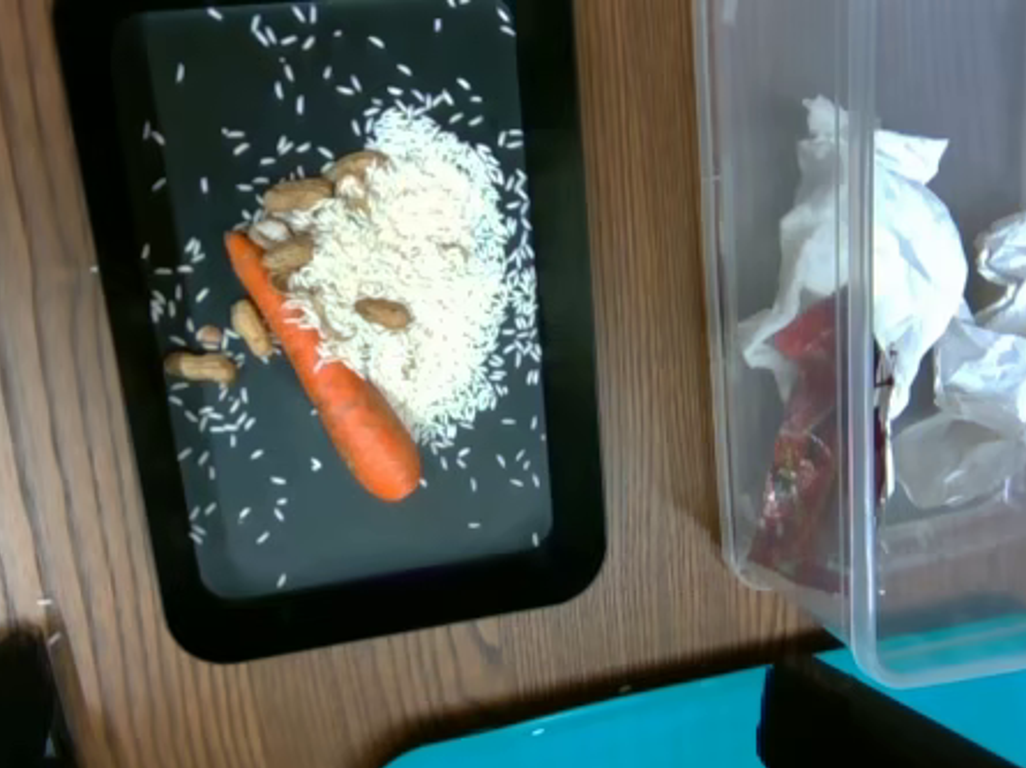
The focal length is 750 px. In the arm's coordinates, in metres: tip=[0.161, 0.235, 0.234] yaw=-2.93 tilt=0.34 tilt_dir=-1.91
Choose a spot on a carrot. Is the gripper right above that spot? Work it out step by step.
Carrot: at (367, 430)
Where the gripper would land: (306, 406)
Gap right in the image ≈ 0.023 m
Gap up in the image ≈ -0.007 m
Image right, in the arm's axes = (cos(yaw), sin(yaw)) = (cos(-2.93), sin(-2.93)) = (-0.978, -0.210)
Image up, in the arm's axes = (-sin(yaw), cos(yaw)) = (0.210, -0.978)
Move = gap right · image right + gap up · image up = 0.023 · (-0.978, -0.210) + (-0.007) · (0.210, -0.978) = (-0.024, 0.002) m
Target = tip + move = (0.161, 0.235) + (-0.024, 0.002) = (0.137, 0.237) m
Distance to move = √((-0.024)² + 0.002²) = 0.024 m
Lined up (within 0.02 m)? 0.024 ≥ 0.02, so no
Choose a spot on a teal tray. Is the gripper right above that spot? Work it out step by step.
Teal tray: at (639, 762)
Where the gripper would land: (306, 406)
Gap right in the image ≈ 0.170 m
Gap up in the image ≈ -0.193 m
Image right, in the arm's axes = (cos(yaw), sin(yaw)) = (cos(-2.93), sin(-2.93)) = (-0.978, -0.210)
Image up, in the arm's axes = (-sin(yaw), cos(yaw)) = (0.210, -0.978)
Move = gap right · image right + gap up · image up = 0.170 · (-0.978, -0.210) + (-0.193) · (0.210, -0.978) = (-0.207, 0.153) m
Target = tip + move = (0.161, 0.235) + (-0.207, 0.153) = (-0.046, 0.388) m
Distance to move = √((-0.207)² + 0.153²) = 0.257 m
Lined up (within 0.02 m)? 0.257 ≥ 0.02, so no
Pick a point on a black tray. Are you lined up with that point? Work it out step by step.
Black tray: at (485, 550)
Where the gripper would land: (306, 406)
Gap right in the image ≈ 0.083 m
Gap up in the image ≈ -0.071 m
Image right, in the arm's axes = (cos(yaw), sin(yaw)) = (cos(-2.93), sin(-2.93)) = (-0.978, -0.210)
Image up, in the arm's axes = (-sin(yaw), cos(yaw)) = (0.210, -0.978)
Move = gap right · image right + gap up · image up = 0.083 · (-0.978, -0.210) + (-0.071) · (0.210, -0.978) = (-0.096, 0.052) m
Target = tip + move = (0.161, 0.235) + (-0.096, 0.052) = (0.065, 0.287) m
Distance to move = √((-0.096)² + 0.052²) = 0.109 m
Lined up (within 0.02 m)? 0.109 ≥ 0.02, so no
